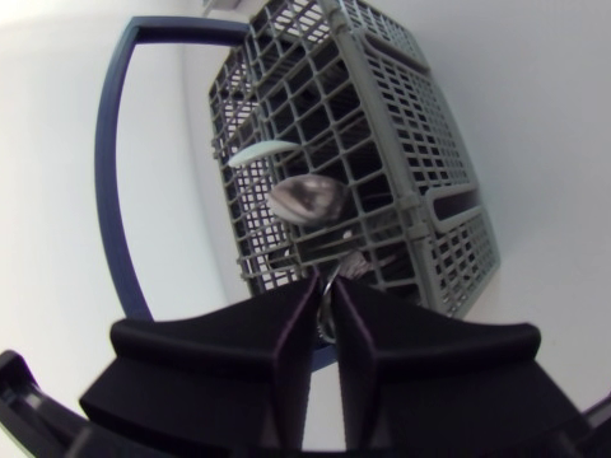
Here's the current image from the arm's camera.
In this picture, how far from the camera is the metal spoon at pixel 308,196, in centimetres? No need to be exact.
approx. 12 cm

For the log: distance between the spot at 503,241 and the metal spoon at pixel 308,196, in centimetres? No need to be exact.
approx. 15 cm

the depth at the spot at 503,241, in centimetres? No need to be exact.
approx. 17 cm

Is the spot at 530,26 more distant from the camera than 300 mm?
no

